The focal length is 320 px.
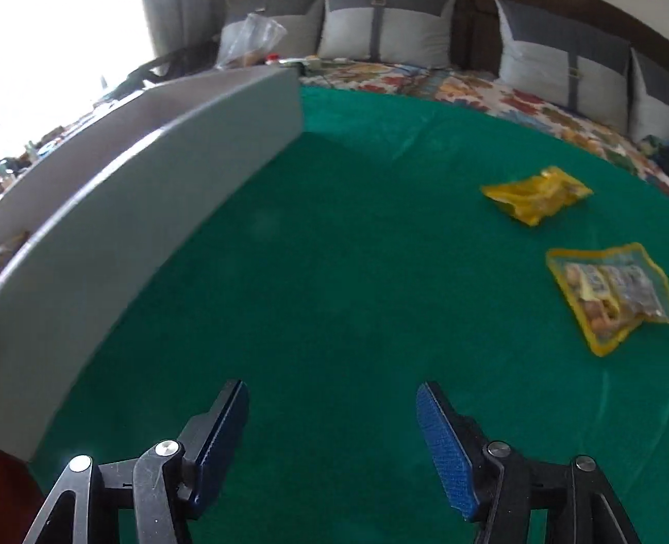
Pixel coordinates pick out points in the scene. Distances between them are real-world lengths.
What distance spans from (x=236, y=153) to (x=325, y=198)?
0.359 feet

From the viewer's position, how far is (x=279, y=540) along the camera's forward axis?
11.3 cm

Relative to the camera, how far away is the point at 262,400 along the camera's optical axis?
0.549 ft

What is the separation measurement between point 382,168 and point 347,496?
30.2 cm

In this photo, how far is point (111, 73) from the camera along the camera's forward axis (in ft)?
3.909

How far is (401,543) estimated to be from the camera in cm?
10.9

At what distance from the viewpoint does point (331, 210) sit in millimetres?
280

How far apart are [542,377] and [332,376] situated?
133 mm

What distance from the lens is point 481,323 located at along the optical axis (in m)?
0.193

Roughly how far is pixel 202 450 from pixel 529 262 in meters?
0.259

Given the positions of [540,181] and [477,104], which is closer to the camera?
[540,181]

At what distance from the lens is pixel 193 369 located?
0.182m

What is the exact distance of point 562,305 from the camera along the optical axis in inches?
7.70

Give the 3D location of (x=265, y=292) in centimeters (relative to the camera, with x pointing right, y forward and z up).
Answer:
(-4.9, 22.2, -1.4)

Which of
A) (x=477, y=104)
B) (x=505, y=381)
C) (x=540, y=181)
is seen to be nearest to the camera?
(x=505, y=381)

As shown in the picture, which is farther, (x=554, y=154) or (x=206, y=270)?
(x=554, y=154)

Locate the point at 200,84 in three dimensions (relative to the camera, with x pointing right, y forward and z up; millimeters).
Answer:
(-199, 391, 289)

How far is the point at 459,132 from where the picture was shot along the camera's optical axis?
0.399 metres

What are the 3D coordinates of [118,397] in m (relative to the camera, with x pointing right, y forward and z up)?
(-0.147, 0.168, -0.082)

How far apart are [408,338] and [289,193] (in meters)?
0.188

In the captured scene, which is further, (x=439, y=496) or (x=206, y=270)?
(x=206, y=270)

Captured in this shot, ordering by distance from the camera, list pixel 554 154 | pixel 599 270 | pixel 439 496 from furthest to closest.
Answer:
1. pixel 554 154
2. pixel 599 270
3. pixel 439 496

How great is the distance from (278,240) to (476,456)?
0.730ft
